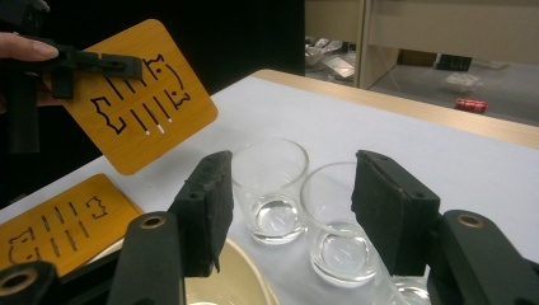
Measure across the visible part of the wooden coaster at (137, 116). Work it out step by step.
Actual size ≈ 13.9 cm
Edge pixels: (83, 129), (186, 61)
Size in the image = √((186 - 83)² + (129 - 61)²) = 123 px
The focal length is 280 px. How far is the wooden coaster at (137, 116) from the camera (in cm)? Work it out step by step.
Distance from the camera = focal length × actual size / size in the image = 280 × 13.9 / 123 = 31.6 cm
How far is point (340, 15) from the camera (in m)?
1.681
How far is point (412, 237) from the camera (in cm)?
7.2
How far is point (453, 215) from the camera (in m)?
0.067
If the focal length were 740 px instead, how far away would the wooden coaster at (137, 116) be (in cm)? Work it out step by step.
Distance from the camera = focal length × actual size / size in the image = 740 × 13.9 / 123 = 83.6 cm
